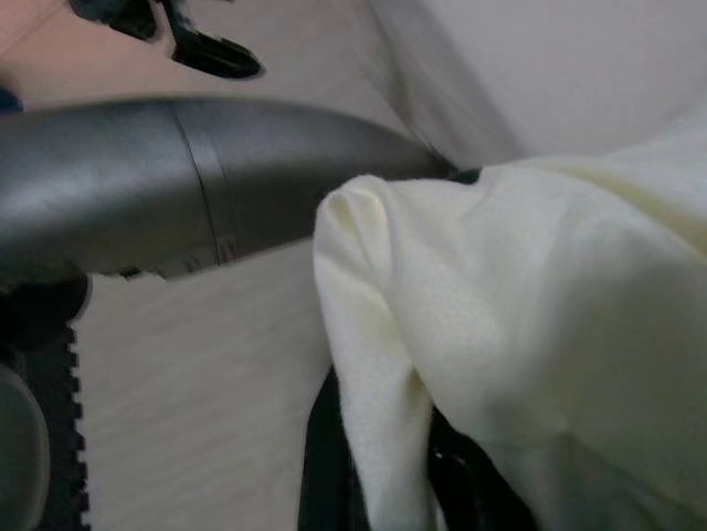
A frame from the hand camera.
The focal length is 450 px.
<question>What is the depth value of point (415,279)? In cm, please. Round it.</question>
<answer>7 cm.</answer>
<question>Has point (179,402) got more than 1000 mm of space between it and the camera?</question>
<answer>No.</answer>
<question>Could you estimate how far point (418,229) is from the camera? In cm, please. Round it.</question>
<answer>About 7 cm from the camera.</answer>
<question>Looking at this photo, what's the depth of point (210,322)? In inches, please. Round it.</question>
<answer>The depth is 34 in.</answer>
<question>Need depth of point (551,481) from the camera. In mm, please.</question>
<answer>65 mm or so.</answer>
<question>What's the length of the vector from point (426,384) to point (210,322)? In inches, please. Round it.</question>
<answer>Roughly 34 in.</answer>
